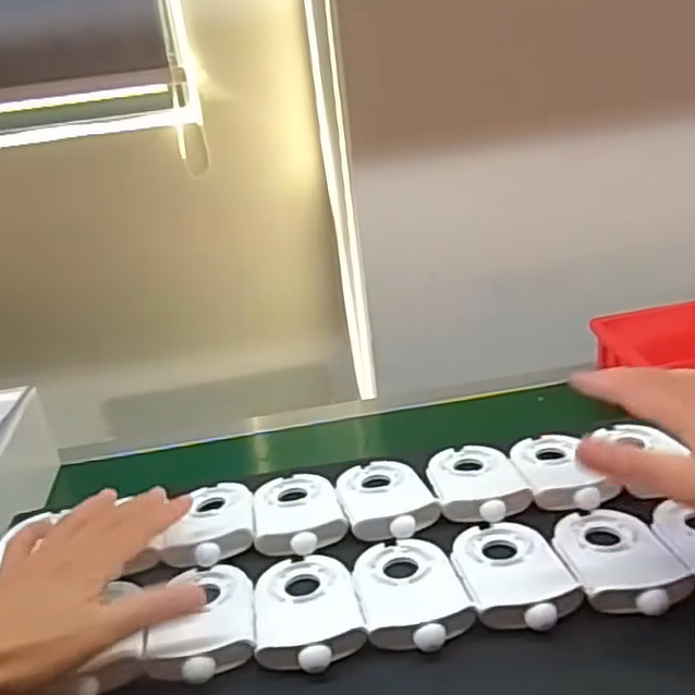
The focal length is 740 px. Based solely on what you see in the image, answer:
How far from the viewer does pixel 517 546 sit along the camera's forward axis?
1.452 feet

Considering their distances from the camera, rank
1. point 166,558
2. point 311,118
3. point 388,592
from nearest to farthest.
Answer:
point 388,592 < point 166,558 < point 311,118

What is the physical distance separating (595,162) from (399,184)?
0.36 meters

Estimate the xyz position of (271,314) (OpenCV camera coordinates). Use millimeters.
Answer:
(-190, -83, 1867)

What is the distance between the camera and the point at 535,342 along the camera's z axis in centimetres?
144.8

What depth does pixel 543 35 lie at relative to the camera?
129.3cm

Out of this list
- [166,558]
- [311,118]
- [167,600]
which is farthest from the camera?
[311,118]

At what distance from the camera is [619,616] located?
1.276 ft

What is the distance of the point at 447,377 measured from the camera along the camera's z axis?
1.41 meters

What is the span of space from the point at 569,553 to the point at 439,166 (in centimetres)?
107.0

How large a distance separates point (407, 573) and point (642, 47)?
1.16m

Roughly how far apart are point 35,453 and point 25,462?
0.02 meters

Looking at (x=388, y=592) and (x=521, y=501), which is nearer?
(x=388, y=592)

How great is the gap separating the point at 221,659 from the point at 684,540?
0.887ft

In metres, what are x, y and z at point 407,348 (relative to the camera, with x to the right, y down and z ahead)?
(0.111, 0.001, 1.370)

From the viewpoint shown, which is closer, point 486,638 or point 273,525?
point 486,638

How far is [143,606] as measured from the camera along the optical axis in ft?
1.19

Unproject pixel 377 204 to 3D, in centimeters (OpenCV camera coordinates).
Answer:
(5.4, -26.1, 135.3)

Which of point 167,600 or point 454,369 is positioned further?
point 454,369

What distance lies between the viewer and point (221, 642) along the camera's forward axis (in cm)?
39.2

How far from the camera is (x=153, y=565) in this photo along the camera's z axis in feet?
1.54

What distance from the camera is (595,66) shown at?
1310 millimetres

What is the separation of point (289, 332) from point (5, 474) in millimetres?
1139
